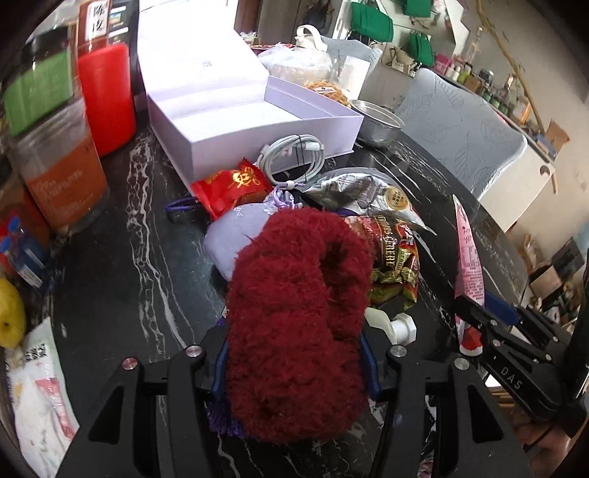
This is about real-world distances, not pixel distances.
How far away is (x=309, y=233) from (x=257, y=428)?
0.08m

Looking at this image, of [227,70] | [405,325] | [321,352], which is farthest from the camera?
[227,70]

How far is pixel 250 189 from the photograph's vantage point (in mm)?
158

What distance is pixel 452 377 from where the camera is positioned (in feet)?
0.18

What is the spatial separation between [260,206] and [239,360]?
0.322 feet

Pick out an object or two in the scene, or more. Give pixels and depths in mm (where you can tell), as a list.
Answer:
- pink pouch (468, 257): 161 mm
- silver pack (353, 191): 184 mm
- dark red fluffy cloth (295, 313): 74 mm
- coiled white cable (295, 154)
- red candy packet (232, 187): 154 mm
- open white box (258, 121)

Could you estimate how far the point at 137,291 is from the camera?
12.7 cm

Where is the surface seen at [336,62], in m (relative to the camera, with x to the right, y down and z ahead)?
(0.108, -0.468, 0.415)

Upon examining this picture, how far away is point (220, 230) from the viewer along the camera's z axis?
132 mm

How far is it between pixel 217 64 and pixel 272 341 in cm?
42.5

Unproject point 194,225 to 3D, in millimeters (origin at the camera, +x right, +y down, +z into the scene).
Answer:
(-80, -19, 170)

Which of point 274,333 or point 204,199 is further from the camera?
point 204,199

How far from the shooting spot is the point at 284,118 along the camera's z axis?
1.046ft

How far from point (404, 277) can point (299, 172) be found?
0.16m

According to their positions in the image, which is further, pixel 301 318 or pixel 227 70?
pixel 227 70

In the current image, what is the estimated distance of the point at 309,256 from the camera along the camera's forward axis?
90 mm

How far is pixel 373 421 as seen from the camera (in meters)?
0.10

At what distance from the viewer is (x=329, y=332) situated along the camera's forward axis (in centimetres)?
7.7
